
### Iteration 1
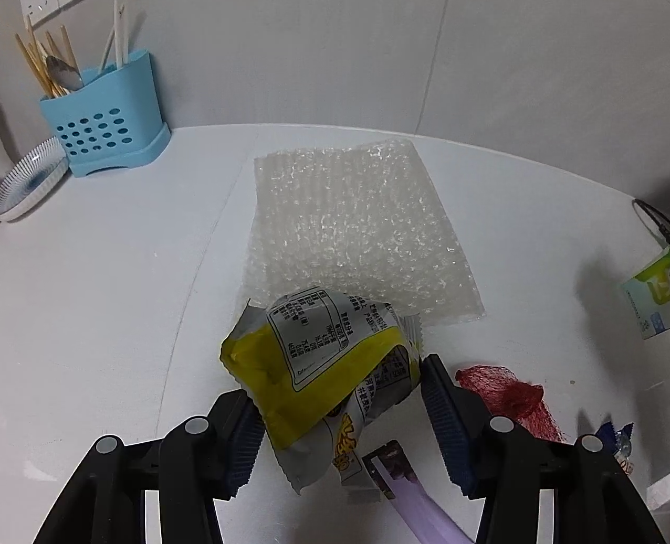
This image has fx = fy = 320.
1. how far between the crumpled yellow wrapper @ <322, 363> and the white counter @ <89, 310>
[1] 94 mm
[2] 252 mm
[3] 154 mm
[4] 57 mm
2
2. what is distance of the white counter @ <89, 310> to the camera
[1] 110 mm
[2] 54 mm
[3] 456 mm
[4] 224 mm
4
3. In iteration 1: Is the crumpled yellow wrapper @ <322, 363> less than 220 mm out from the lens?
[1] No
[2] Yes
2
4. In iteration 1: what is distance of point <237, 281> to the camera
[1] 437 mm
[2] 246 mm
2

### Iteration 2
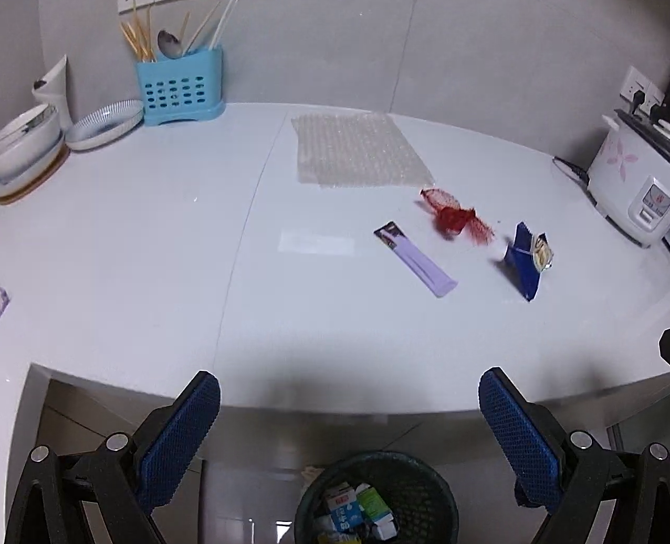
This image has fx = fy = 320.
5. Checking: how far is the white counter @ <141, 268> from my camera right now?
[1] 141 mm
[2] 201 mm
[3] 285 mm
3
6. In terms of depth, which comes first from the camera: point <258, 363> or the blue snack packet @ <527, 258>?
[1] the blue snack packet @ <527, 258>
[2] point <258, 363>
2
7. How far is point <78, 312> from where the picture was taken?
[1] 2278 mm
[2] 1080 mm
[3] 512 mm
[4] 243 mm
4
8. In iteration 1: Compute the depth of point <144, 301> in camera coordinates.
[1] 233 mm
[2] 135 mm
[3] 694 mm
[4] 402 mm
1
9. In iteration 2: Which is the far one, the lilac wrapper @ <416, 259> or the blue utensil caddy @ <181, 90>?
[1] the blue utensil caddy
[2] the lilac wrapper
1
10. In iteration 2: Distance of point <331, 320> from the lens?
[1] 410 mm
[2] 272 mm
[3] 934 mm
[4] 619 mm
2
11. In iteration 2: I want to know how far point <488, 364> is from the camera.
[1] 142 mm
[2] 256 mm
2
